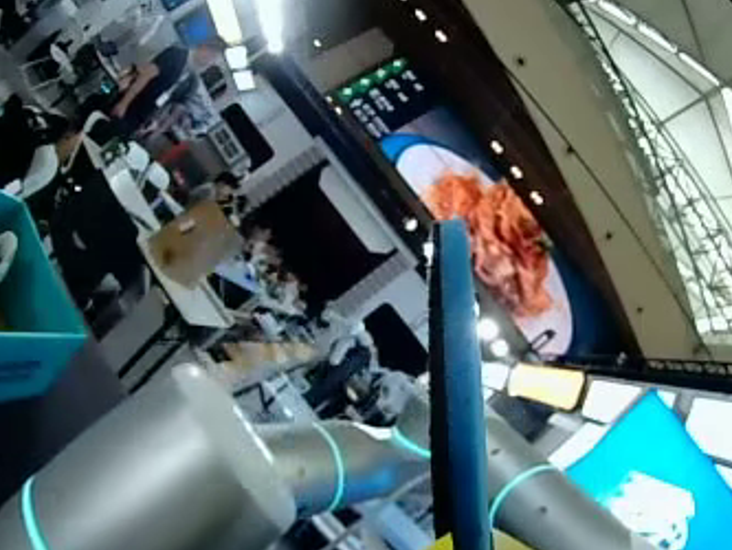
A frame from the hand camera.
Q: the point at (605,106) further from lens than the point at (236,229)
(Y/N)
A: Y
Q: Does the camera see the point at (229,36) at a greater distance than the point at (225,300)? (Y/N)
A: Y
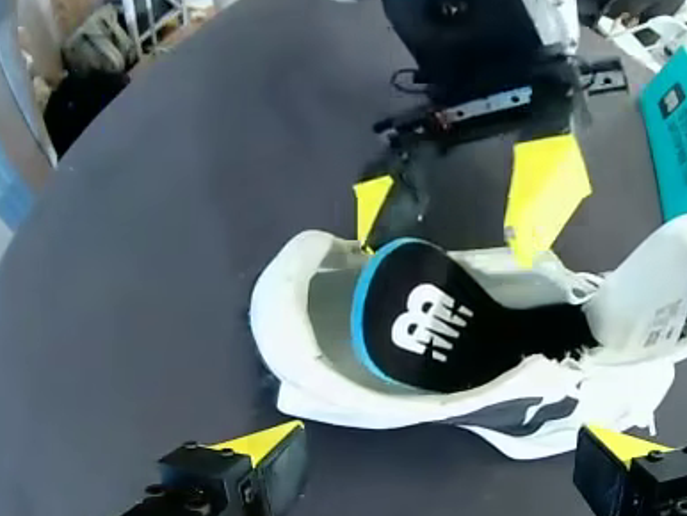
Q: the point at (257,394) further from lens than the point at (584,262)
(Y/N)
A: N
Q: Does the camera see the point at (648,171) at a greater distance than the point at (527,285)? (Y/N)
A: Y
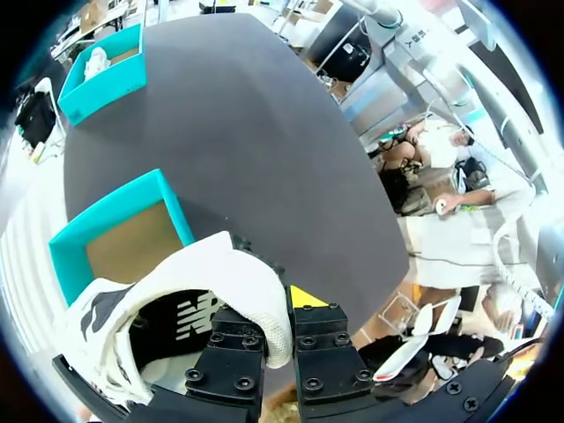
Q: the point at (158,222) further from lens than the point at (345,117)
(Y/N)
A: N
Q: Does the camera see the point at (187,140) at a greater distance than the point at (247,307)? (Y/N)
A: Y
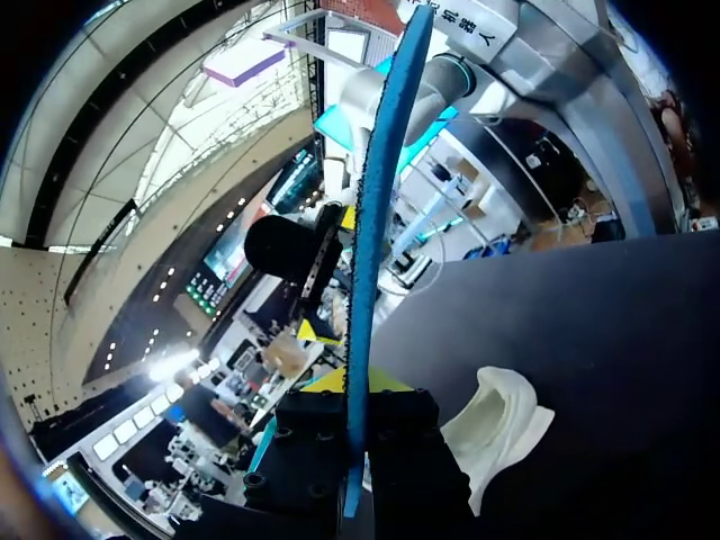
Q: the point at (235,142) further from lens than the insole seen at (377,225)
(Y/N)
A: Y
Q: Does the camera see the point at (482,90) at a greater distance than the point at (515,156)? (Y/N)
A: N
